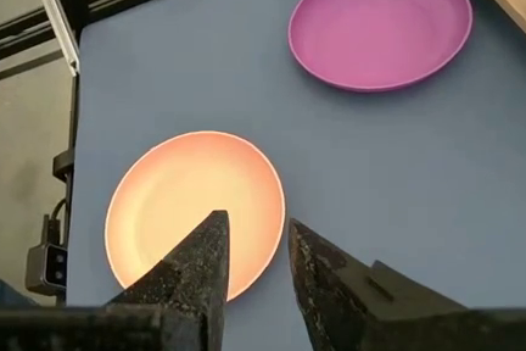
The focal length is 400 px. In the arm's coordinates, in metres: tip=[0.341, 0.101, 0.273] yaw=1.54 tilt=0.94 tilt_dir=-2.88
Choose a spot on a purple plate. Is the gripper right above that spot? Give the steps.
Purple plate: at (381, 21)
Where the gripper would land: (344, 333)
Gap right in the picture ≈ 0.094 m
Gap up in the picture ≈ 0.335 m
Picture right, in the arm's axes = (cos(yaw), sin(yaw)) = (cos(1.54), sin(1.54)) = (0.031, 1.000)
Picture up, in the arm's axes = (-sin(yaw), cos(yaw)) = (-1.000, 0.031)
Move = gap right × picture right + gap up × picture up = 0.094 × (0.031, 1.000) + 0.335 × (-1.000, 0.031) = (-0.332, 0.104) m
New position = tip + move = (0.341, 0.101) + (-0.332, 0.104) = (0.009, 0.205) m
Distance to move = √((-0.332)² + 0.104²) = 0.348 m
Lined up (within 0.02 m)? 0.348 ≥ 0.02, so no
